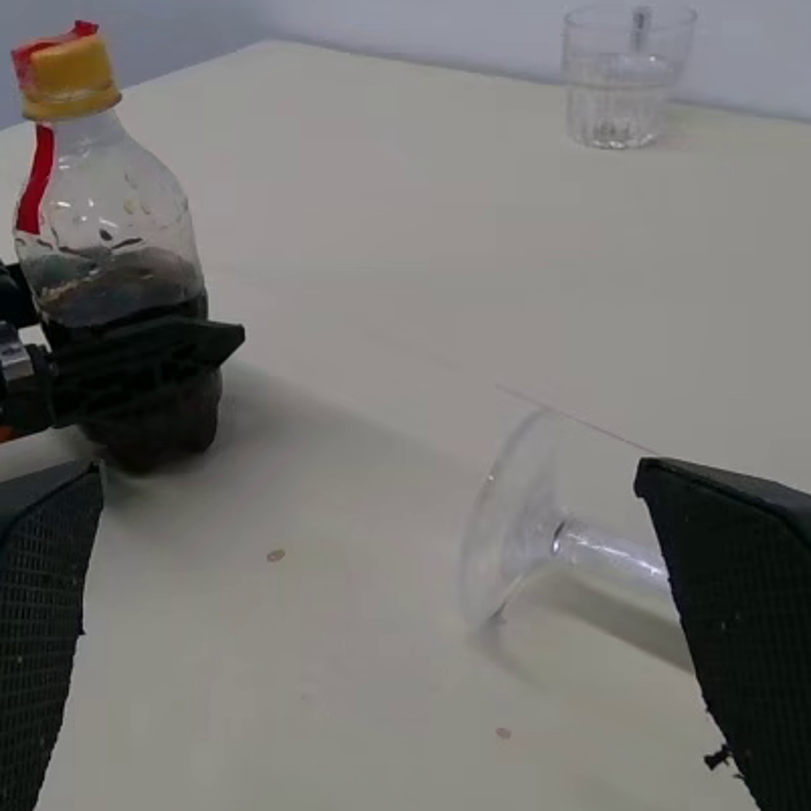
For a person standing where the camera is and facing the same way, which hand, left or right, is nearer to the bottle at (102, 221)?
Left.
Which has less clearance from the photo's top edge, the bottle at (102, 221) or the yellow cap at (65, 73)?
The yellow cap.
